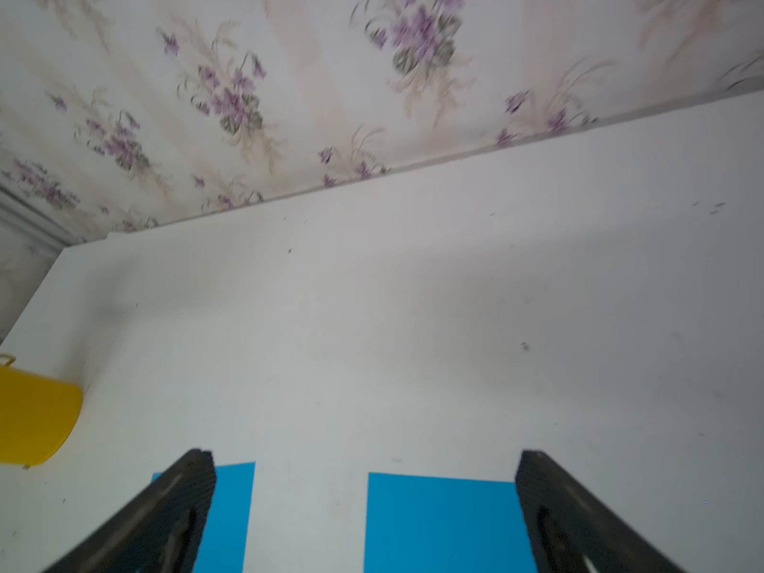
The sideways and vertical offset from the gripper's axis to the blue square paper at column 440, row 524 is 5 cm right and 14 cm down.
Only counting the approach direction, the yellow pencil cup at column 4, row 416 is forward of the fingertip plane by 17 cm.
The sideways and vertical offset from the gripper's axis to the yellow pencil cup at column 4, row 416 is 37 cm left and 17 cm down.
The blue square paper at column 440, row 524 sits 21 cm from the camera.
